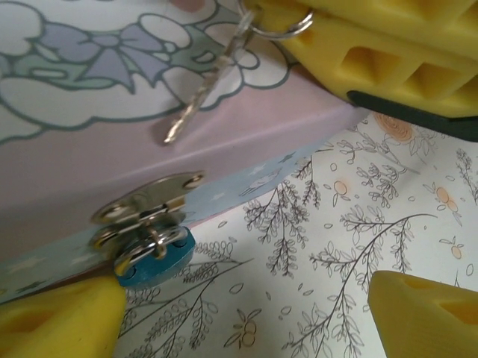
Query: A crop window starts centred on the image; to move it farther from the tin at (89, 160), should it slide left or right?
Result: right
Query: Does the left half of the photo contain less or more of the tin at (89, 160) than the right half?
Result: more
